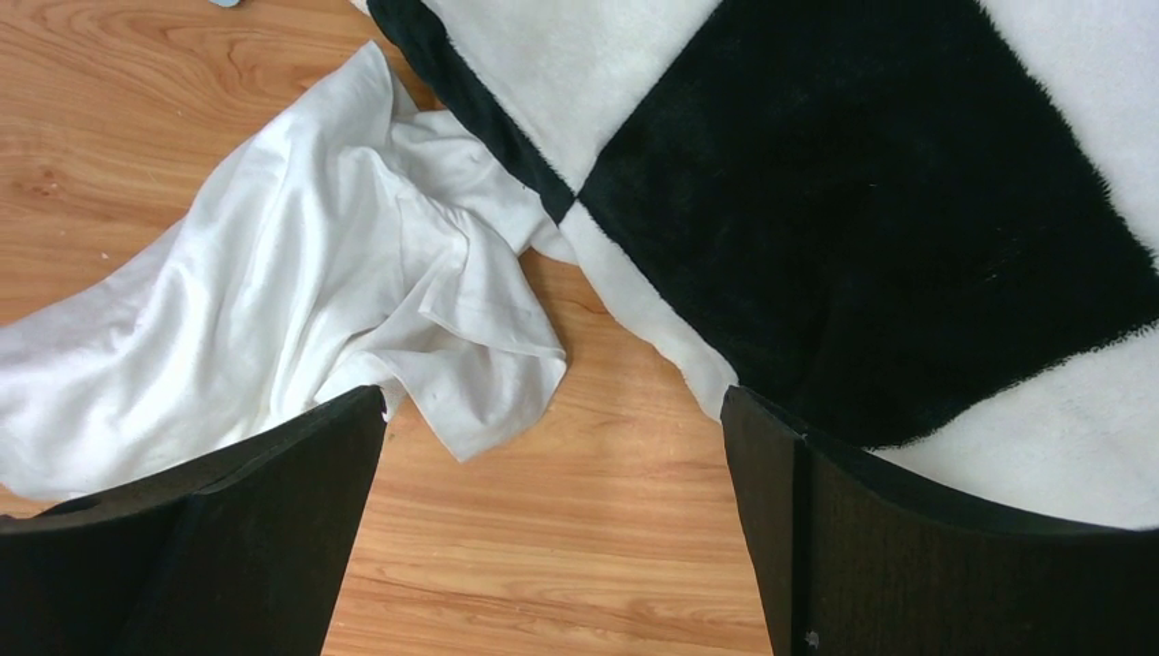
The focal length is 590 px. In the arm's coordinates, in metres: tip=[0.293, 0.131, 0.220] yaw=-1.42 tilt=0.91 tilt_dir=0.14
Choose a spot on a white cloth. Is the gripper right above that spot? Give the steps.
White cloth: pixel (331, 280)
Going straight down, the gripper lands at: (559, 373)
Gap right in the picture ≈ -0.116 m
Gap up in the picture ≈ 0.049 m
Picture right, in the arm's axes = (cos(yaw), sin(yaw)) = (cos(-1.42), sin(-1.42)) = (0.150, -0.989)
Picture up, in the arm's axes = (-sin(yaw), cos(yaw)) = (0.989, 0.150)
Move = gap right × picture right + gap up × picture up = -0.116 × (0.150, -0.989) + 0.049 × (0.989, 0.150) = (0.031, 0.122) m
Goal = tip + move = (0.293, 0.131) + (0.031, 0.122) = (0.324, 0.253) m
Length of the move = √(0.031² + 0.122²) = 0.126 m
Lined up (within 0.02 m)? 0.126 ≥ 0.02, so no
